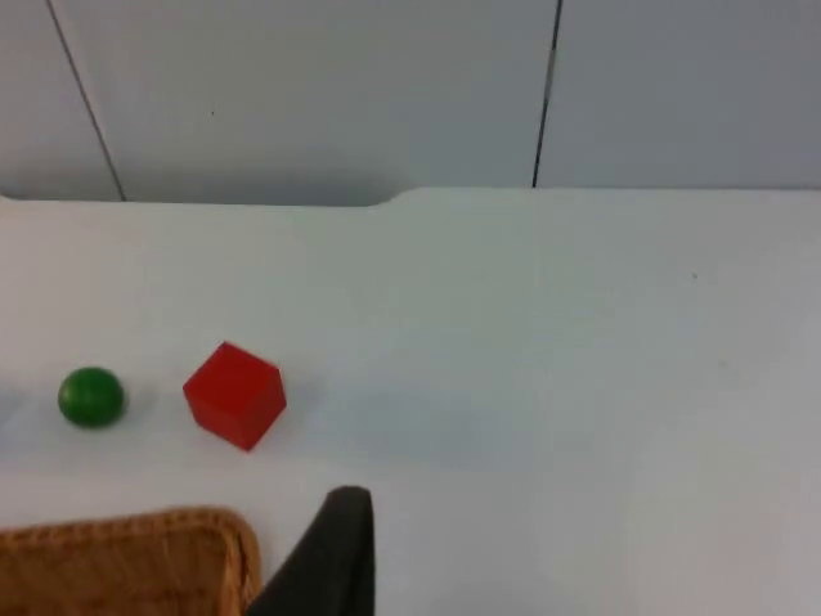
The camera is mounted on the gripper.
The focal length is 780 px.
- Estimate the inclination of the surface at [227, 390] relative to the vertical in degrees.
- 89°
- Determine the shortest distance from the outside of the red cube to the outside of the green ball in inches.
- 2 in
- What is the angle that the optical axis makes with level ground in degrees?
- 49°
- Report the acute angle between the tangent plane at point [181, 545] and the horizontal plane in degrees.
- 74°
